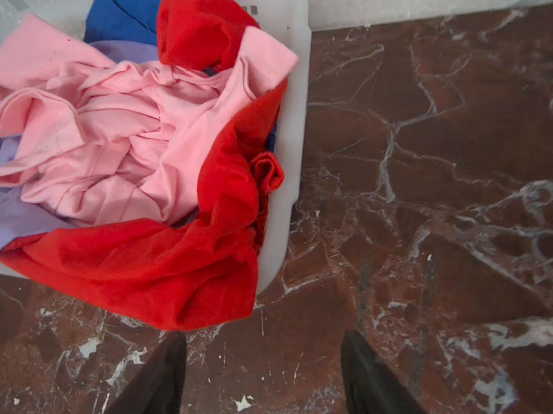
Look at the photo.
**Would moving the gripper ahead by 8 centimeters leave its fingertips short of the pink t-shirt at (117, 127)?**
Yes.

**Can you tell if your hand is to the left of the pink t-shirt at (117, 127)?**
No.

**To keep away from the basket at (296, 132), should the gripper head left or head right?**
left

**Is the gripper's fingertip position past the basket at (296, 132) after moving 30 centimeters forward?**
Yes.

